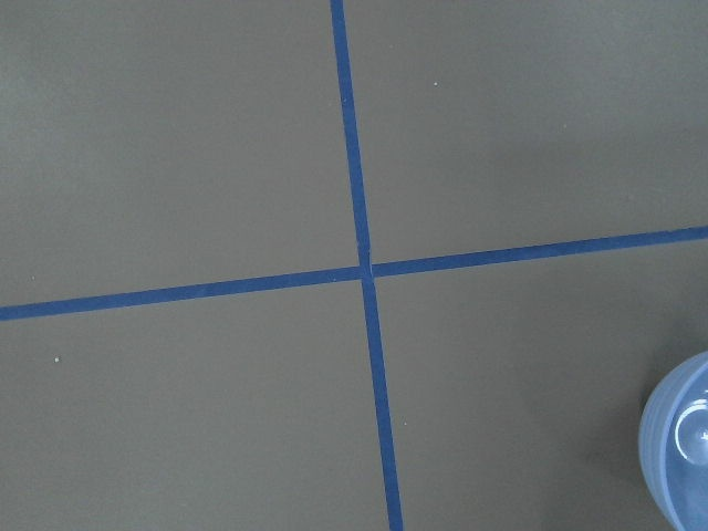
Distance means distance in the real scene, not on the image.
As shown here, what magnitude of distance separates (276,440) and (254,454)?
0.018m

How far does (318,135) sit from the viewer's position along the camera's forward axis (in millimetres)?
389

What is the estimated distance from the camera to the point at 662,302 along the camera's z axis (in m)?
0.386

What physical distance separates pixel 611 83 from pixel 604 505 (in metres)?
0.317

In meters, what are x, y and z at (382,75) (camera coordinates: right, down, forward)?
(0.022, -0.147, 0.392)

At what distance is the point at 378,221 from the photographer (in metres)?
0.386

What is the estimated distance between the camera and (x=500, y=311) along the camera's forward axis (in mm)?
384

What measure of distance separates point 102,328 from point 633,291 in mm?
397

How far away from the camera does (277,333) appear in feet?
1.247

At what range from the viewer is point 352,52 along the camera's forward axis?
39.3cm

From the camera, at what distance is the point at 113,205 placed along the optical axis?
38.4cm

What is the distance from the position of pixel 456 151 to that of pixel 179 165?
0.209 meters

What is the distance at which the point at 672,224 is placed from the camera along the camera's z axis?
0.389 m

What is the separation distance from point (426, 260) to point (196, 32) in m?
0.247

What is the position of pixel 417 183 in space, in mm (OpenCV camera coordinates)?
(48, -64, 388)

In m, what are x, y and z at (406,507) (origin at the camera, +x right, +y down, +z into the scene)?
(0.038, 0.175, 0.374)

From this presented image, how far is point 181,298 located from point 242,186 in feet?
0.311

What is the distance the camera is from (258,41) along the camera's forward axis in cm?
39.3
